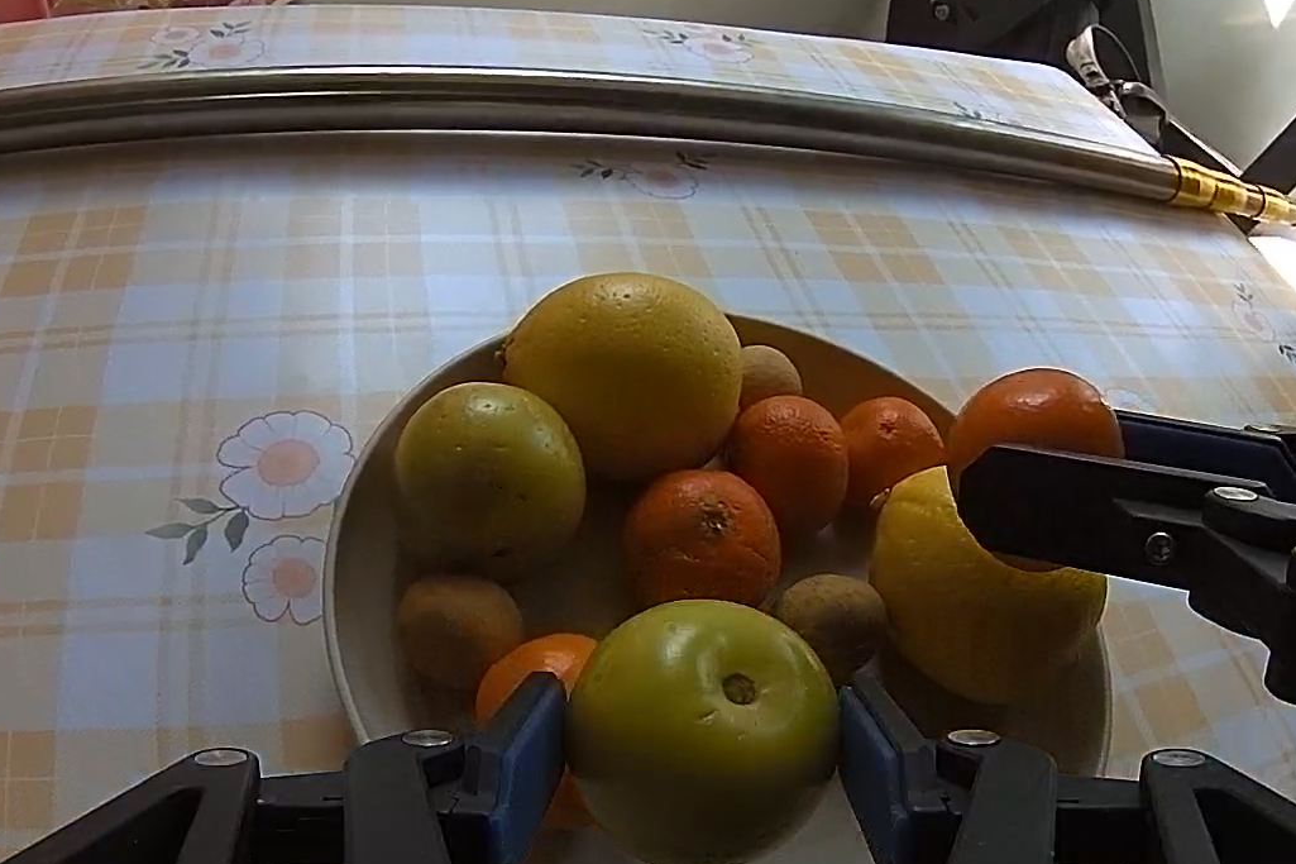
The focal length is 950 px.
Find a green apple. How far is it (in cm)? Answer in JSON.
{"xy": [703, 731], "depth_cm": 12.8}
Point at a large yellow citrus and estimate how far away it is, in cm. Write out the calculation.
Location: (627, 373)
Edge pixels: (558, 287), (714, 455)
Size in the image = √((714 - 558)² + (455 - 287)²) = 229 px
True size ≈ 5.8 cm
Distance = focal length · true size / size in the image = 950 · 5.8 / 229 = 24.1 cm
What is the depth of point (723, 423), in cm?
24.3
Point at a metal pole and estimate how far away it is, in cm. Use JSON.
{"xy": [463, 105], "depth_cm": 35.8}
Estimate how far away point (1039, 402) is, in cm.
16.7
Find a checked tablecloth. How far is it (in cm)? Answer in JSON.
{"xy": [20, 402], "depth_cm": 22.9}
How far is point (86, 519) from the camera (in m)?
0.21
